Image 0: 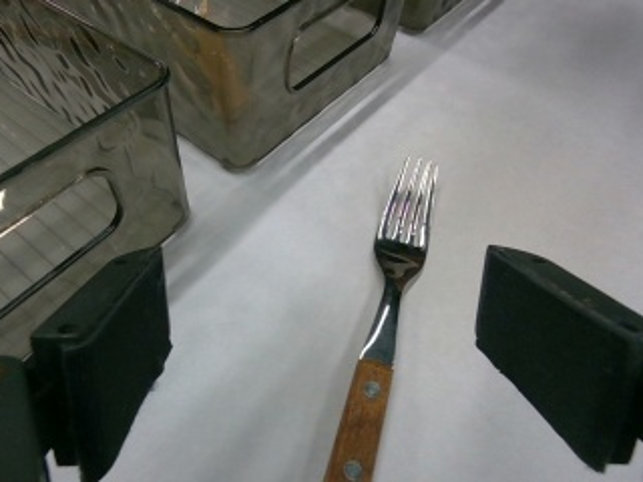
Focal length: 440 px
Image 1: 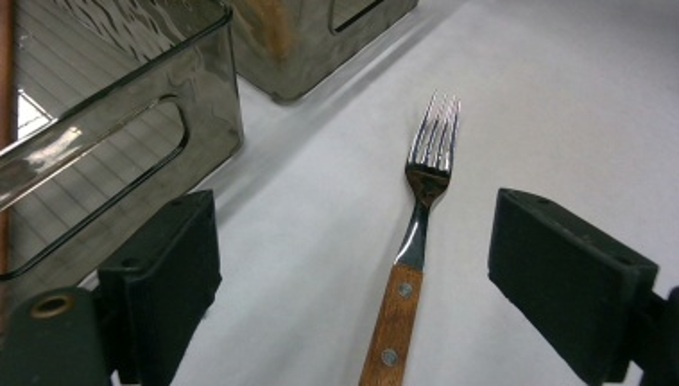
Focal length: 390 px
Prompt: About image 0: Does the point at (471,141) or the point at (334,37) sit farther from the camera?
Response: point at (334,37)

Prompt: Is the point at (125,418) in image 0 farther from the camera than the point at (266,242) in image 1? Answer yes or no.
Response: no

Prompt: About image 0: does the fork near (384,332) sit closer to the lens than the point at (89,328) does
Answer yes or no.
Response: no

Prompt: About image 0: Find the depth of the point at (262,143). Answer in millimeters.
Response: 217

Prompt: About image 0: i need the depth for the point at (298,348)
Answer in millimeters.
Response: 171

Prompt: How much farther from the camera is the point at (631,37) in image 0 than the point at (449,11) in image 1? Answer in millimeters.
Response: 55

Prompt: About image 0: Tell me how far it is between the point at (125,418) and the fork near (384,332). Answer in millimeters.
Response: 116

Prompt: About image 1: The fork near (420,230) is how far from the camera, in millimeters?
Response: 183

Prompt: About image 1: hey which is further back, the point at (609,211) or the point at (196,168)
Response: point at (609,211)

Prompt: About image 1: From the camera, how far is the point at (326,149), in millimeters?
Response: 209

